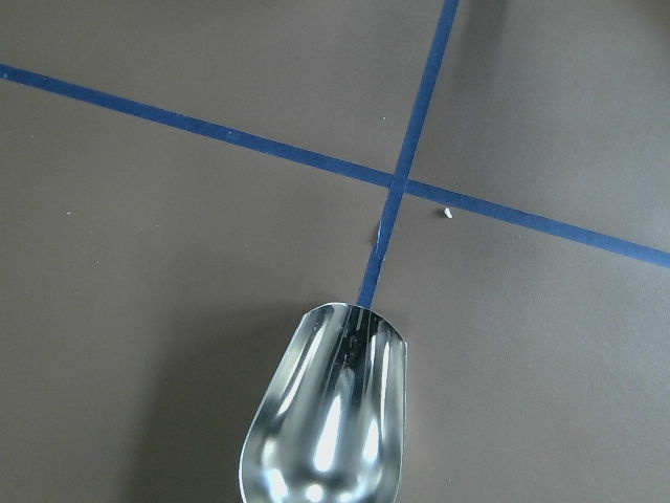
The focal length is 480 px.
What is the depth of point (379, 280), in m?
0.334
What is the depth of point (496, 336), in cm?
33.2
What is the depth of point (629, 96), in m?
0.337
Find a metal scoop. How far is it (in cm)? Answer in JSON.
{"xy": [325, 440], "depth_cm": 30.3}
